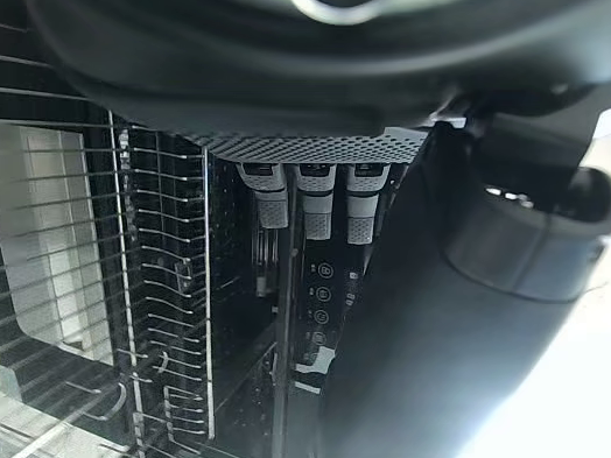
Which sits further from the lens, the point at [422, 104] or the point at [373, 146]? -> point at [373, 146]
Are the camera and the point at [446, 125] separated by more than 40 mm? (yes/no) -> Yes.
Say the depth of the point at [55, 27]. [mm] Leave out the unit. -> 51
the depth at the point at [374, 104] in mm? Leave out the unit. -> 54
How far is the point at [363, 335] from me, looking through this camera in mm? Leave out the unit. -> 79
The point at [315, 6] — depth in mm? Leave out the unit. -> 43
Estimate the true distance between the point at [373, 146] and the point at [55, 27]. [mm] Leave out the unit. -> 80
